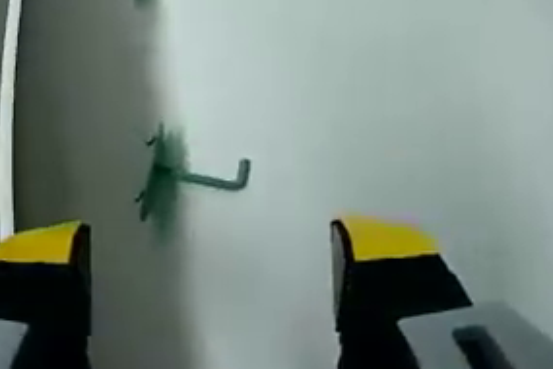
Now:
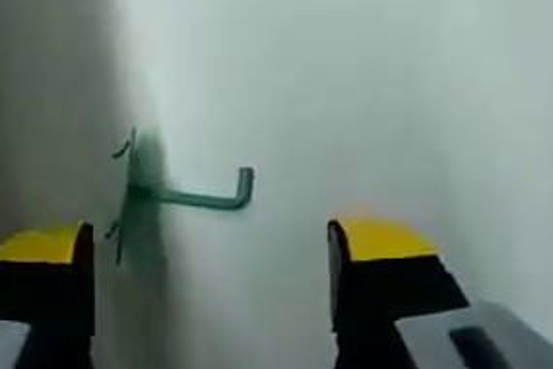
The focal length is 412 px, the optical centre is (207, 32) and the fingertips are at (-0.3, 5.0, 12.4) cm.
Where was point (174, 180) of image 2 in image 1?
[192, 164]
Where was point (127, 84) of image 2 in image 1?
[161, 92]
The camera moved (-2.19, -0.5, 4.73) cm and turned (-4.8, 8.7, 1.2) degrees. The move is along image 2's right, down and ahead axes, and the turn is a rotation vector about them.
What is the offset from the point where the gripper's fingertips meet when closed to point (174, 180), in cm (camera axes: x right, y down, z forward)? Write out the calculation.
Same point in image 1: (192, 164)
Lens distortion: small
With the camera's turn undone = (192, 164) rotated by (4.8, -8.7, -1.2) degrees = (132, 130)
Shift in y = 130 - 180 = -50 px
Pixels from centre = 130 - 32 = 98 px
Depth = (focal length * move down - pixels from centre * move ahead) / shift = (412 * (-0.5) - 98 * 4.73) / (-50) = (-206 - 463.54) / (-50) = -669.54 / (-50) = 13.4 cm
Right of the camera ≈ -1.1 cm
Down from the camera ≈ 5.0 cm
Offset = (right, down, depth) - fingertips = (-1.1, 5.0, 13.4) - (-0.3, 5.0, 12.4) = (-0.8, 0.0, 1.0) cm
Between the fingers? maybe
